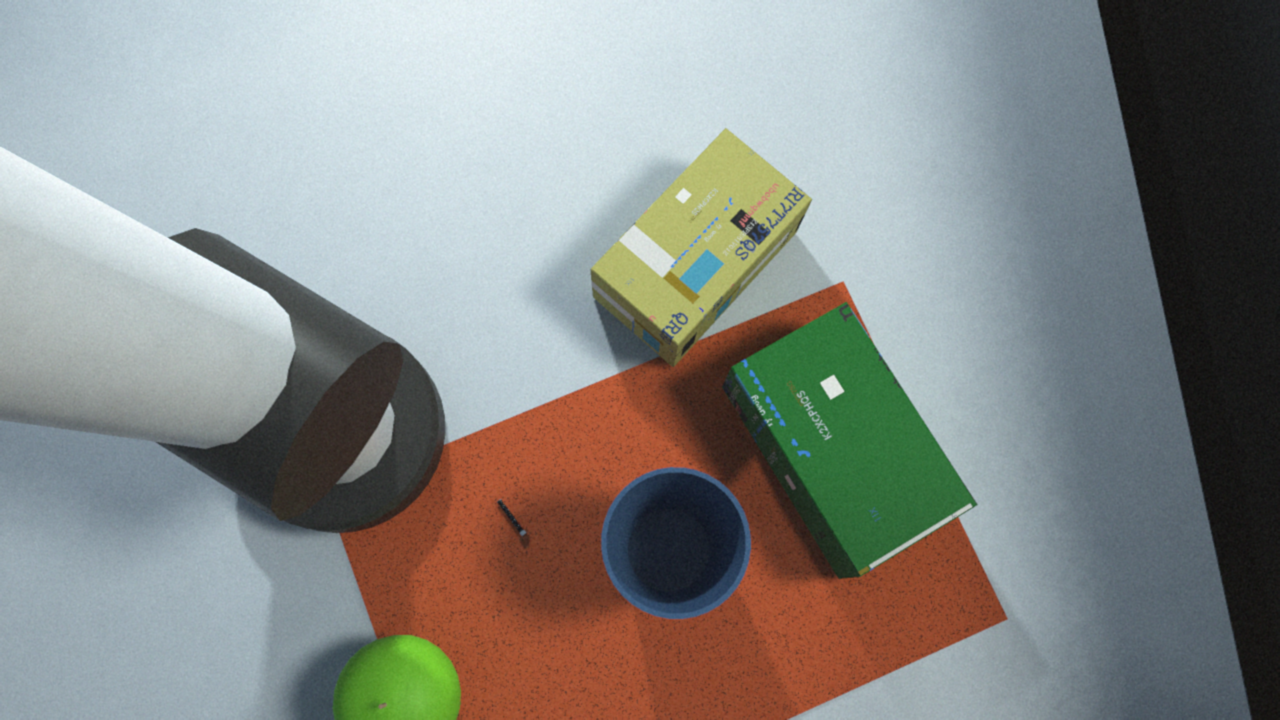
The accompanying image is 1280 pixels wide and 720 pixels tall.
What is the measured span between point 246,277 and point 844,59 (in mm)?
486

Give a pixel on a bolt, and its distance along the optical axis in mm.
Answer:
(513, 519), 699 mm

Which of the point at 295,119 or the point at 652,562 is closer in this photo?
the point at 652,562

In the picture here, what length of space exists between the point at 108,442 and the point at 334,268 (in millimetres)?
193

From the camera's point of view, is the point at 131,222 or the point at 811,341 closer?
the point at 131,222

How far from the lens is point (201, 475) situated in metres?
0.708

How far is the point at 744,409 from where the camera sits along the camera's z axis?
0.694m

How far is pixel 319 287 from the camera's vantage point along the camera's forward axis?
0.740 meters

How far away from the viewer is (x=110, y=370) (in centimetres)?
33.9

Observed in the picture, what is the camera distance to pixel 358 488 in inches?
26.46

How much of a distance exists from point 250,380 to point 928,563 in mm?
465

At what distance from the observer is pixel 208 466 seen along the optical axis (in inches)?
19.41

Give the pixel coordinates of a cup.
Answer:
(676, 543)

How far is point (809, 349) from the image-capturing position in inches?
26.25

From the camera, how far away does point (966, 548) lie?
2.312 feet

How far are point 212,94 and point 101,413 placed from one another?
484 mm

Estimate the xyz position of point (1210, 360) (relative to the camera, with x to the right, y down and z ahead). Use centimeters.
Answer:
(44.9, 0.0, 81.4)

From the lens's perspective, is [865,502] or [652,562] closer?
[865,502]

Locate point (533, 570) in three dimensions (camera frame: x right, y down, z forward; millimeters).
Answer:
(-72, 142, 697)
